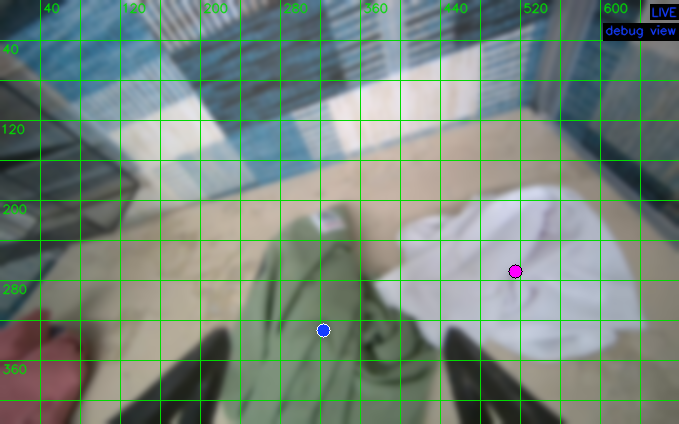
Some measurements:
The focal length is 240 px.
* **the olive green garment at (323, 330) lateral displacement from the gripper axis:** Left: 1 centimeter.
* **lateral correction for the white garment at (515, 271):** Right.
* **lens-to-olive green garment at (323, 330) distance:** 22 centimeters.
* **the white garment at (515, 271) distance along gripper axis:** 10 centimeters.
